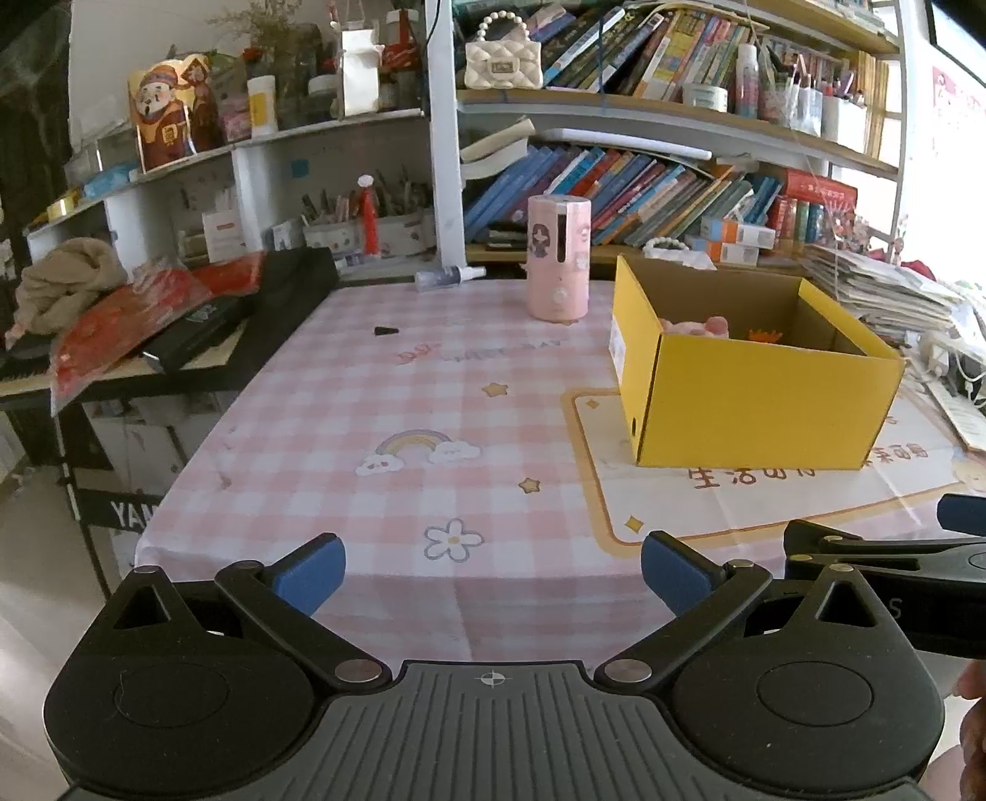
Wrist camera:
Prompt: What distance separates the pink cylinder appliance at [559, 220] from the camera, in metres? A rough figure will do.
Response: 0.53 metres

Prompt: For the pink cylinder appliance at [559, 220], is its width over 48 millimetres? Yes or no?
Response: yes

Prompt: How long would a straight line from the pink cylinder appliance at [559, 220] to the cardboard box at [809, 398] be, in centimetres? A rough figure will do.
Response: 36 centimetres

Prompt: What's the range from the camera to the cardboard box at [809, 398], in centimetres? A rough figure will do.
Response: 31 centimetres

